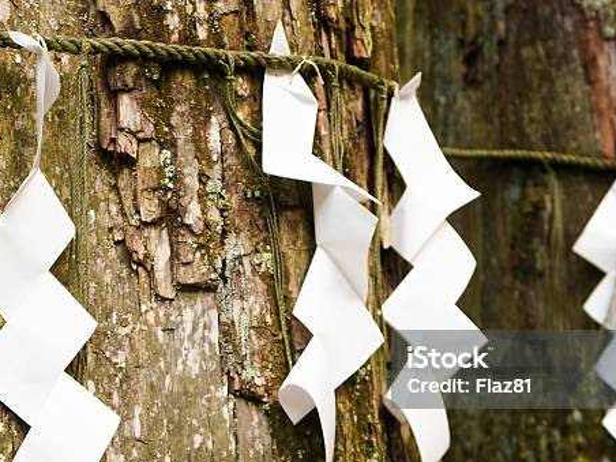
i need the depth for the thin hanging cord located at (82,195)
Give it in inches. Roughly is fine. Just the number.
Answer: 53
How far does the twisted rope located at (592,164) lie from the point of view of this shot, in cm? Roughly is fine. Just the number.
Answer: 184
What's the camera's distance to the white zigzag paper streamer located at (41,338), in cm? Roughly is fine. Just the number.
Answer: 132
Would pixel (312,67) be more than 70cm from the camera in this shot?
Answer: Yes.
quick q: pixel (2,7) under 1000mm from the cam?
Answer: No.
